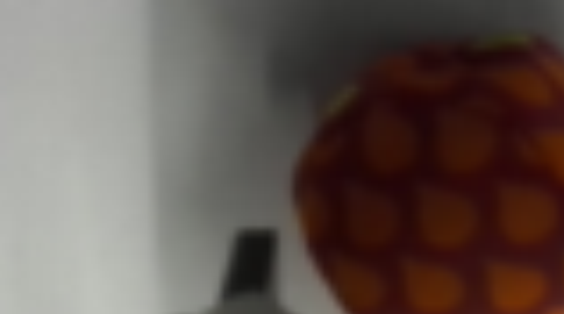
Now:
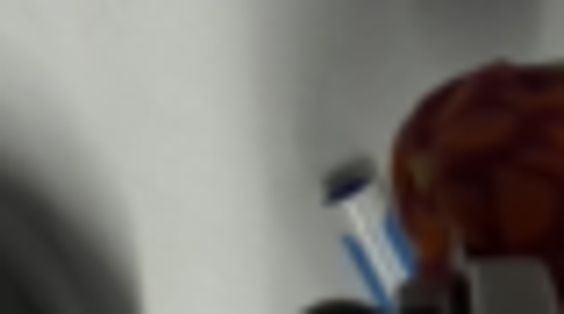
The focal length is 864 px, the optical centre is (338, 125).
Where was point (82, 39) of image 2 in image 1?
out of view
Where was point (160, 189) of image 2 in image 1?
out of view
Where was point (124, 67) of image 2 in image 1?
out of view
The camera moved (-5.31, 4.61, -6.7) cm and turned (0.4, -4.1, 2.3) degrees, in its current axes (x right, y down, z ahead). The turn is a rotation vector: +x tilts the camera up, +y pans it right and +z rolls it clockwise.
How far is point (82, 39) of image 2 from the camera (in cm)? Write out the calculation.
Same point in image 1: out of view, so can't triangulate
Estimated depth ≈ 27.3 cm
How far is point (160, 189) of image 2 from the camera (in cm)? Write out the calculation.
Same point in image 1: out of view, so can't triangulate
Estimated depth ≈ 28.4 cm
